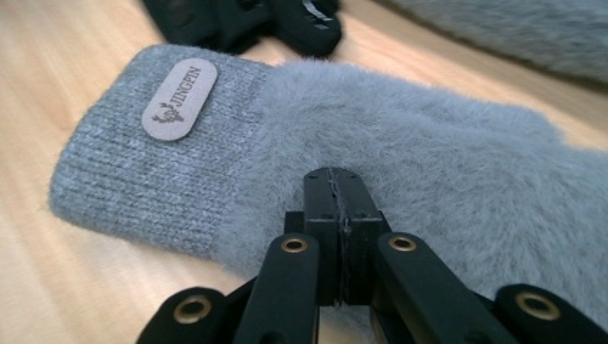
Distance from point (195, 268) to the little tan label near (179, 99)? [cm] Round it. 7 centimetres
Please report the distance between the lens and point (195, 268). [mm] 117 millimetres
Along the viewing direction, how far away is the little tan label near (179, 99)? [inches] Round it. 5 inches
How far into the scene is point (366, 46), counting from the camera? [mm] 162 millimetres
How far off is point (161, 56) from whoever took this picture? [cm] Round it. 15 centimetres
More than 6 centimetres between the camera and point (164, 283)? yes
